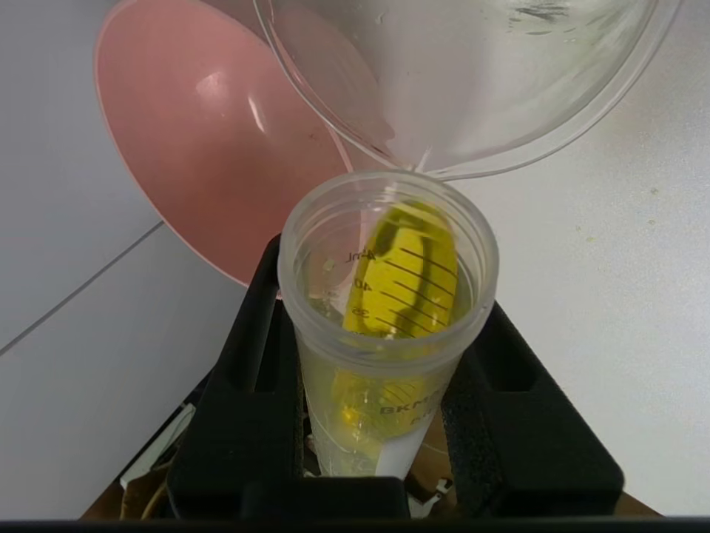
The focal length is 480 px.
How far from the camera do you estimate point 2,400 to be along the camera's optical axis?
0.324m

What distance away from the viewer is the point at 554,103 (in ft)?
0.622

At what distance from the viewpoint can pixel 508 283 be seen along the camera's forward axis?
0.264 m

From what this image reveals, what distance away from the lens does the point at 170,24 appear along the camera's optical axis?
0.643ft

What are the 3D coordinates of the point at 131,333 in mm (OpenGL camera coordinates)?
(-208, -62, -430)

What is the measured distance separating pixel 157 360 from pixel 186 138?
1.044 ft

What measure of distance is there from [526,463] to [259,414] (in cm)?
3.9

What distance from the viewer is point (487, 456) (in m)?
0.073

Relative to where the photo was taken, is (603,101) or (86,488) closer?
(603,101)

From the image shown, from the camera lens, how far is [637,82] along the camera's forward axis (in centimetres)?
17.2

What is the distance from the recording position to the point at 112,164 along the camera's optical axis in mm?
323

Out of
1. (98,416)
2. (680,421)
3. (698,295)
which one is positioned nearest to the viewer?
(698,295)

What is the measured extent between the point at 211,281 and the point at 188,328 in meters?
0.058

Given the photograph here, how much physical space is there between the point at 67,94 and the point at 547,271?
0.938 ft

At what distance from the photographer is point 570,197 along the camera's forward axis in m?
0.212

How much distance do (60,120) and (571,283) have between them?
29.9 centimetres

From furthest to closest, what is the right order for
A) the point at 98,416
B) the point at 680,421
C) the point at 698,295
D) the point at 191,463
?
the point at 98,416 > the point at 680,421 > the point at 698,295 > the point at 191,463

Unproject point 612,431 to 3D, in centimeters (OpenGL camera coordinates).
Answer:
(15.6, -10.0, -30.0)

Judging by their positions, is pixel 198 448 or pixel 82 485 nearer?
pixel 198 448

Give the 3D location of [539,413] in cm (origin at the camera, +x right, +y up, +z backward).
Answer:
(2.8, -2.3, -7.6)

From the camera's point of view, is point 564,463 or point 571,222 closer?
point 564,463

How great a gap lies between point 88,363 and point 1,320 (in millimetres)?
108

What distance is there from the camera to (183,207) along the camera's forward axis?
26.1cm
